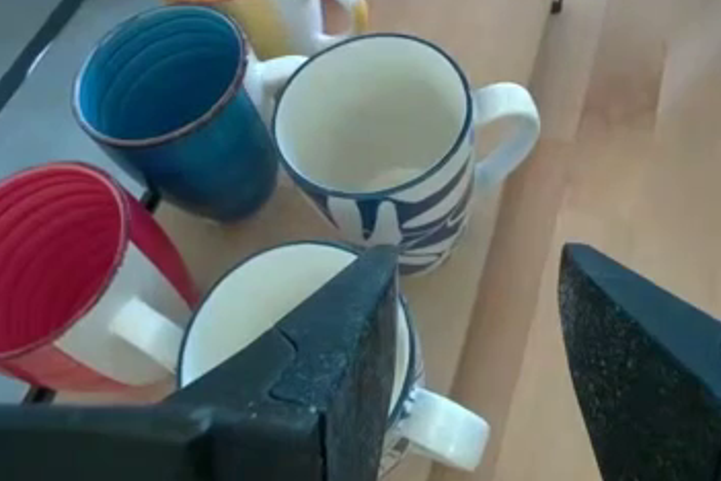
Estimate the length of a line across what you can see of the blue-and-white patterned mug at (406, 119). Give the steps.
Real size ≈ 8.7 cm
Endpoints: (329, 218), (453, 59)
Size in the image = √((453 - 329)² + (218 - 59)²) = 202 px
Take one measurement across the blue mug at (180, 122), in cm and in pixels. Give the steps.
Real size ≈ 8.8 cm
Endpoints: (146, 183), (235, 25)
Size in the image = √((235 - 146)² + (183 - 25)²) = 181 px
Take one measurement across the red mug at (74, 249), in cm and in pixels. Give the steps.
Real size ≈ 8.6 cm
Endpoints: (29, 380), (102, 173)
Size in the image = √((102 - 29)² + (380 - 173)²) = 219 px
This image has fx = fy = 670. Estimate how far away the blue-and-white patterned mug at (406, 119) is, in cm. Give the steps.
Distance from the camera = focal length × real size / size in the image = 670 × 8.7 / 202 = 28.9 cm
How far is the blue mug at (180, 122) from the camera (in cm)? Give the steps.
Distance from the camera = focal length × real size / size in the image = 670 × 8.8 / 181 = 32.6 cm
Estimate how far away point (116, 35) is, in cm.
33.5
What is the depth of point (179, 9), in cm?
33.9
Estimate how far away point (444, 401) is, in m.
0.225
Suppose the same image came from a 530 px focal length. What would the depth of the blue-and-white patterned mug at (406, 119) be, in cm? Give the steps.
Distance from the camera = focal length × real size / size in the image = 530 × 8.7 / 202 = 22.8 cm
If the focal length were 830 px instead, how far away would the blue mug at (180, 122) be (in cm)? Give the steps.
Distance from the camera = focal length × real size / size in the image = 830 × 8.8 / 181 = 40.4 cm
